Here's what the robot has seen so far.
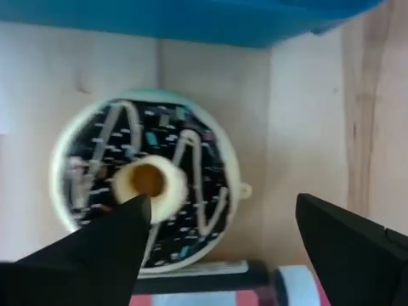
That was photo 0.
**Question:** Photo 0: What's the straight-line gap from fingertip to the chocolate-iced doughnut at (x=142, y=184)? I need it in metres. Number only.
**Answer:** 0.035

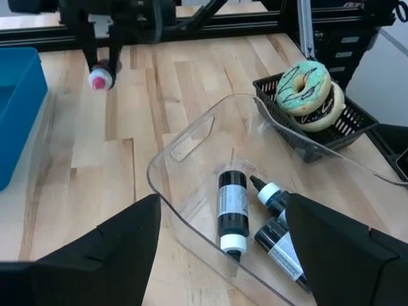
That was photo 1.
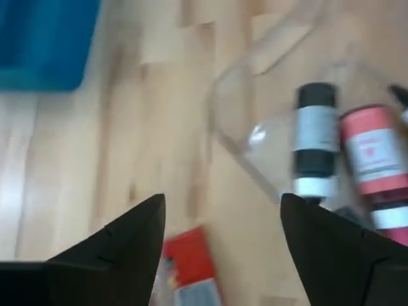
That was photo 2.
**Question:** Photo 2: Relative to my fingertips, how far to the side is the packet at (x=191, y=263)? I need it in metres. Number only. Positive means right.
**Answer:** -0.018

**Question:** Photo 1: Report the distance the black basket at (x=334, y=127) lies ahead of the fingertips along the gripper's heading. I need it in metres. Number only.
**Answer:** 0.318

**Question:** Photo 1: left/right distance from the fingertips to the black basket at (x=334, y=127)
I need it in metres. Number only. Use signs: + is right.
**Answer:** +0.196

